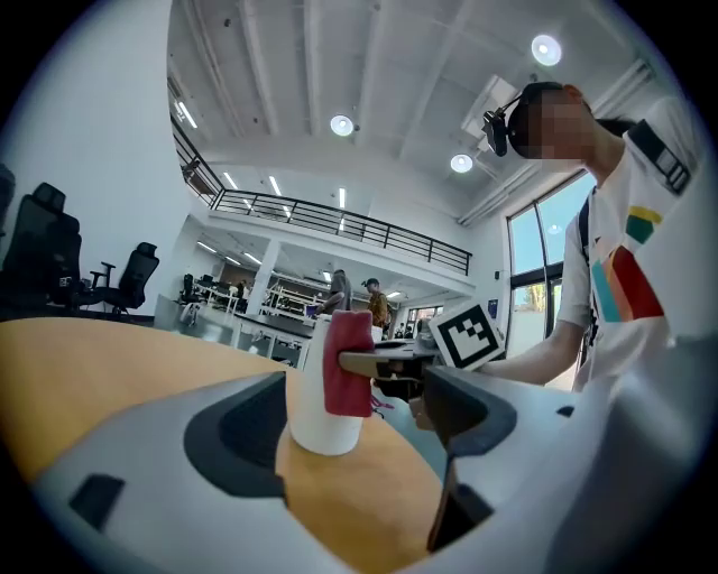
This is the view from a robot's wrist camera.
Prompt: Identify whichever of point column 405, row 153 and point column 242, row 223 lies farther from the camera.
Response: Point column 405, row 153.

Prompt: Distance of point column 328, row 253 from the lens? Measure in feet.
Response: About 13.1 feet.

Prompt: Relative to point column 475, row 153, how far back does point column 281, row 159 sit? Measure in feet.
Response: About 4.9 feet.

